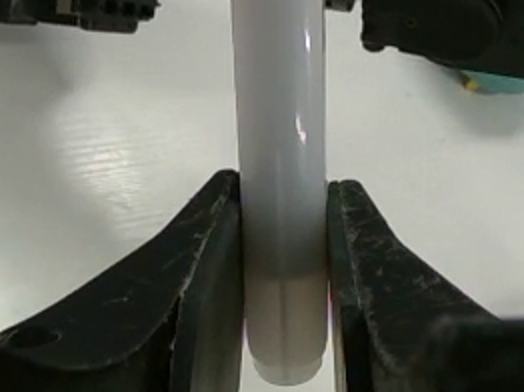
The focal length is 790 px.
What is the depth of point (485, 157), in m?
0.63
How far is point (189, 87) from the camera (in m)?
0.47
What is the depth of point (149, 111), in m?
0.45
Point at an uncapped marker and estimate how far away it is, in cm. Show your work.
Position in the image: (277, 15)
Edges: (234, 65), (325, 62)
Size in pixels = sqrt((325 - 234)^2 + (65 - 62)^2) = 91 px
Real size: about 1.4 cm
Depth = focal length * real size / size in pixels = 790 * 1.4 / 91 = 12.2 cm
